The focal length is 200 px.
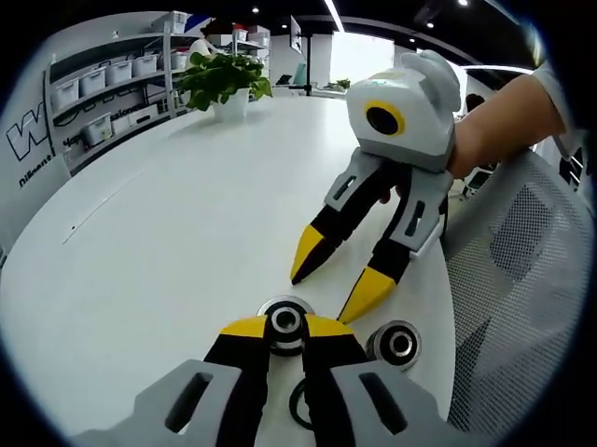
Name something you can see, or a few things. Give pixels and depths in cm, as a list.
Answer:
- metal wheel (284, 318): 12.6 cm
- table (169, 234): 20.3 cm

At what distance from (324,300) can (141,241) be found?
0.730 feet

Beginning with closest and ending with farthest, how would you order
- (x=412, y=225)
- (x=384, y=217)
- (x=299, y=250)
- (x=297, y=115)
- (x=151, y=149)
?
(x=412, y=225), (x=299, y=250), (x=384, y=217), (x=151, y=149), (x=297, y=115)

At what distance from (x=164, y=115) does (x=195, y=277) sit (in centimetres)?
246.6

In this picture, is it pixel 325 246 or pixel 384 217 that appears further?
pixel 384 217

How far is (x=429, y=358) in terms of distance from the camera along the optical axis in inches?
4.26

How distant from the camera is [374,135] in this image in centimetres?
12.2

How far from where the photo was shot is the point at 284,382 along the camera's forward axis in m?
0.105

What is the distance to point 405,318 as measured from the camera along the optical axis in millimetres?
139

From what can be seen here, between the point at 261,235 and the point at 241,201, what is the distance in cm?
7.1

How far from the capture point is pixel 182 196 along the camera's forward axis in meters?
0.261

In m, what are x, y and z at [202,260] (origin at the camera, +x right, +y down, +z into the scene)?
(-0.092, 0.033, 0.180)

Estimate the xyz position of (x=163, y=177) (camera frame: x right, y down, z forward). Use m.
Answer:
(-0.255, -0.096, 0.313)

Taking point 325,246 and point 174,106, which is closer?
point 325,246

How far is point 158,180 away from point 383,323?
0.413 meters

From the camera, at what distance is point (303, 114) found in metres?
0.741

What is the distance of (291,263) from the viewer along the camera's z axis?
184 mm

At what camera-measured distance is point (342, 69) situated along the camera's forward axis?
370.1 cm
